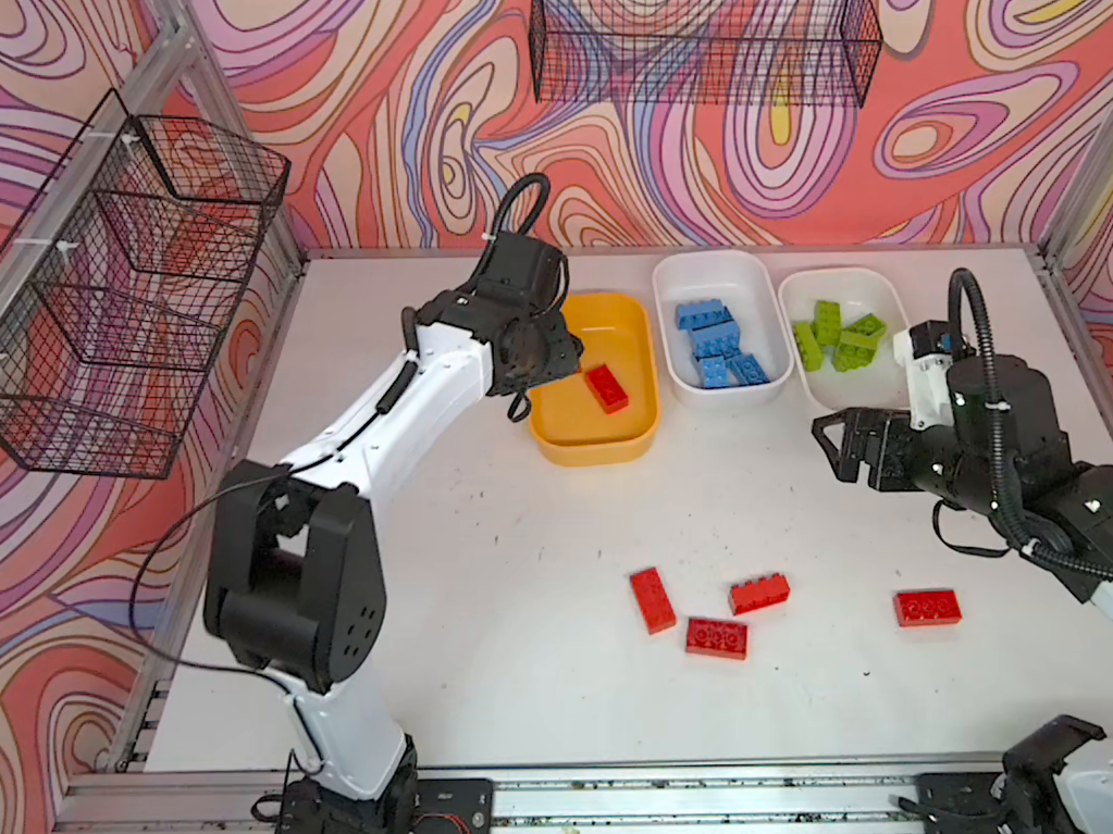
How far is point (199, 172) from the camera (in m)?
1.000
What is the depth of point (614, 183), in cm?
120.2
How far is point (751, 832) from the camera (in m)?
0.744
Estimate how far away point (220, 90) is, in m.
1.035
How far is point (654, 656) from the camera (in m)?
0.854
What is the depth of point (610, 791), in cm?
77.5
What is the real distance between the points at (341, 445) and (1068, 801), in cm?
61.9
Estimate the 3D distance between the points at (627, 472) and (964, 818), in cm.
48.8
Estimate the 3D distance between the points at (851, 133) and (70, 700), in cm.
113.3
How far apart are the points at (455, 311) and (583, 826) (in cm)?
50.6
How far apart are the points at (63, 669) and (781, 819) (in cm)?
70.5
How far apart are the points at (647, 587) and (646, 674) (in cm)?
8.9
